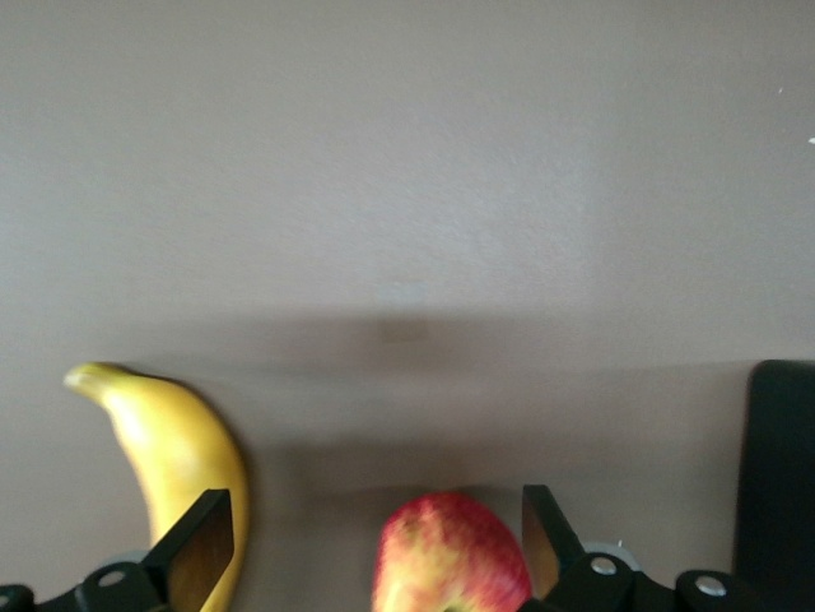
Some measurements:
Q1. Treated as a south-up map, would the red apple lie to the north of the banana?
A1. yes

Q2. In a frame centered on the banana with image x pointing right, is the x coordinate of the red apple negative or positive?
A2. positive

Q3. To push the banana away from the red apple, which side of the banana does my hand go on, left or right, from the camera's view?
A3. right

Q4. If the photo is cropped starting at the upper edge, would the red apple be removed before the banana?
A4. no

